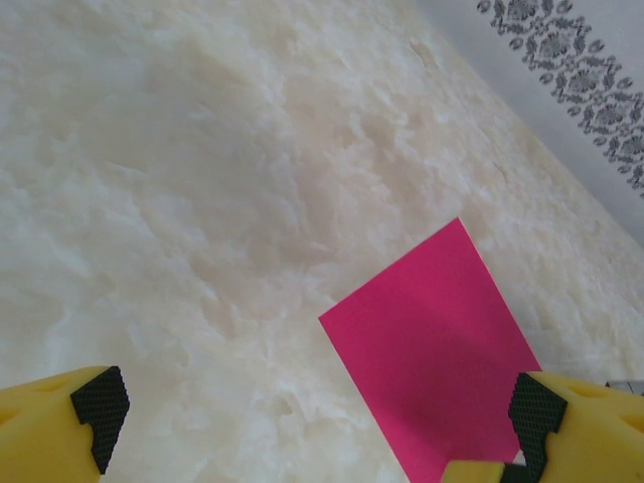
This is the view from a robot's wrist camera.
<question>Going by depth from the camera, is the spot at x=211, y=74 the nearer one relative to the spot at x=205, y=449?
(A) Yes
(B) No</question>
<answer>(B)</answer>
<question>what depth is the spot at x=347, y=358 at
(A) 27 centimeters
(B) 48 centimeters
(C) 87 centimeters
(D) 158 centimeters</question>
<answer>(A)</answer>
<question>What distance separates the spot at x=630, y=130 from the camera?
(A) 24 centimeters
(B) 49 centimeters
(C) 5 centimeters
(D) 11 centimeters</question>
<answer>(B)</answer>
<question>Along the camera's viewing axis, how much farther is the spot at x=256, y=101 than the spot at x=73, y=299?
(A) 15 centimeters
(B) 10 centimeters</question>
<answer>(B)</answer>
